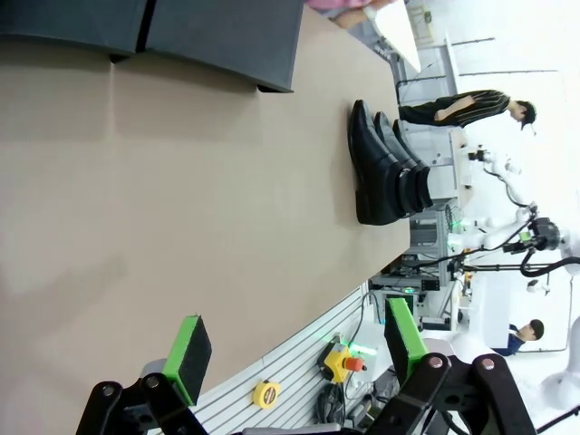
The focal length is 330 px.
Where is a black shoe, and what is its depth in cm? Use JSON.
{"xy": [377, 168], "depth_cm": 64.5}
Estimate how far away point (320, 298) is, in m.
0.567
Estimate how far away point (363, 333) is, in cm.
91.8
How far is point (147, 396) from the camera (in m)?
0.088
